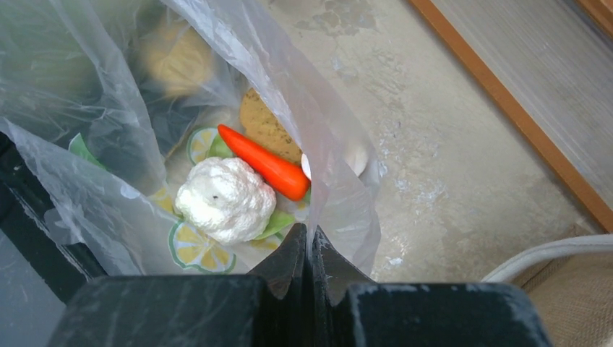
- Using a camera-centered coordinate system with x right, y up, z backward, where is the cauliflower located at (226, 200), in millimeters?
= (-97, -26, -354)
- Find the carrot in the camera frame (x right, y up, z backward) and report its coordinates in millimeters.
= (-37, 5, -387)
